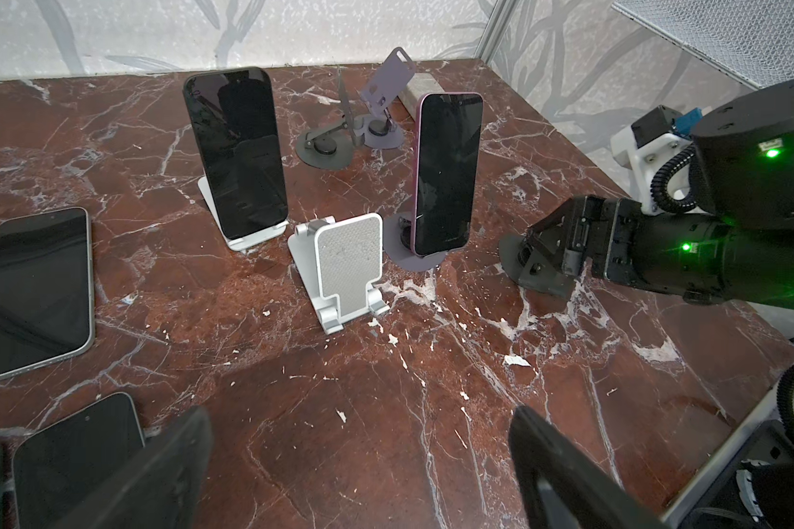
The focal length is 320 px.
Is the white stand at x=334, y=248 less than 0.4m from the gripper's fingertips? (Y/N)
Y.
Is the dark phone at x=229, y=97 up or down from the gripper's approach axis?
Up.
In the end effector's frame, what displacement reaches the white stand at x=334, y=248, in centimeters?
Left by 2.1cm, down by 4.0cm, forward by 17.9cm.
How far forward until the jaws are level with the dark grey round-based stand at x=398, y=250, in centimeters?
Approximately 27.9cm.
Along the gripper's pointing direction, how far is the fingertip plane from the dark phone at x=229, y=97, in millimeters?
Approximately 226mm.
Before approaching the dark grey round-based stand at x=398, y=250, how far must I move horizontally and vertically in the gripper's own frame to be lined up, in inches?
Right by 1.8in, down by 3.8in.
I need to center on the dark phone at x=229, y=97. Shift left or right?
Left.
